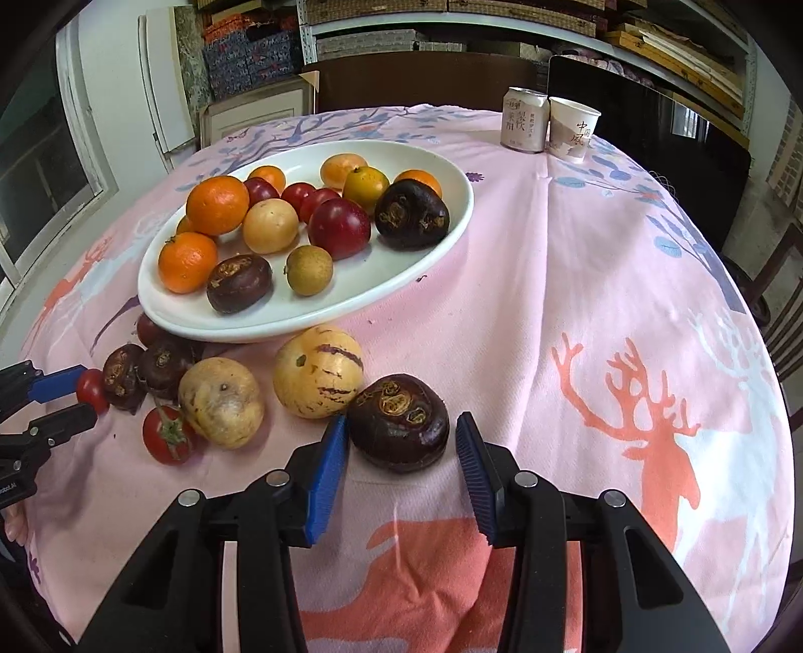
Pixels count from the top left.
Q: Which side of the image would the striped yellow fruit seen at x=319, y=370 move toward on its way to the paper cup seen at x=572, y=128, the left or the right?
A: right
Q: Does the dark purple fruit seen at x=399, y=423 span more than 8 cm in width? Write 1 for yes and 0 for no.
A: 0
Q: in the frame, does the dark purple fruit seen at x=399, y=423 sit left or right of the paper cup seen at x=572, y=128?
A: left
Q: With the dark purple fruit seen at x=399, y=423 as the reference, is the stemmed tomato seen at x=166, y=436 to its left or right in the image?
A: left
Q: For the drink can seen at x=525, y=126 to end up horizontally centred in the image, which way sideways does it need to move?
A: left
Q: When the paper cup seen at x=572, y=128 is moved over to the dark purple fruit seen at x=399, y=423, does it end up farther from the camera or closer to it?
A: closer
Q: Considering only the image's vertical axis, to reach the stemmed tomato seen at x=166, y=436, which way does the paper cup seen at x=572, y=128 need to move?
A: down
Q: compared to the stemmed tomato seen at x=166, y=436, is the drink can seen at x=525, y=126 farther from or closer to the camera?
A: farther
